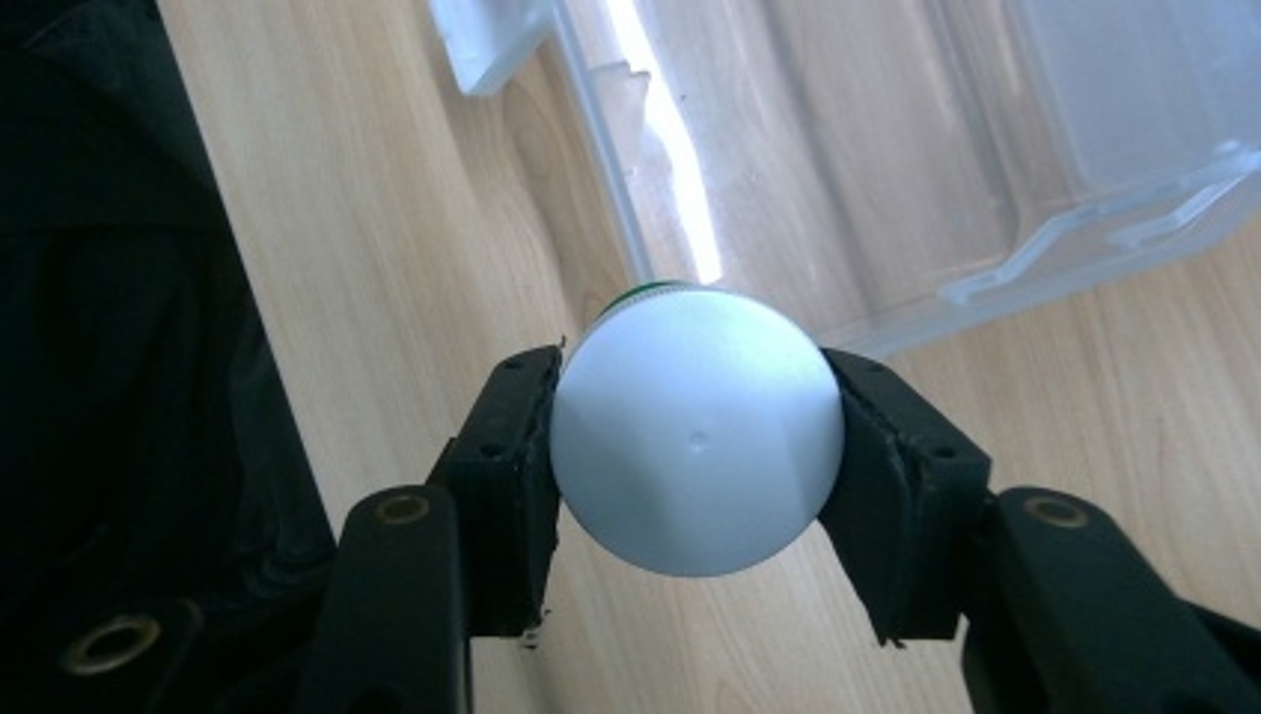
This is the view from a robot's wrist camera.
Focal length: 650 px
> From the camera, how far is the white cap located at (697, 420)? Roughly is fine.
8 cm or so.
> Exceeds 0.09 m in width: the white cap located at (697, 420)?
Nope
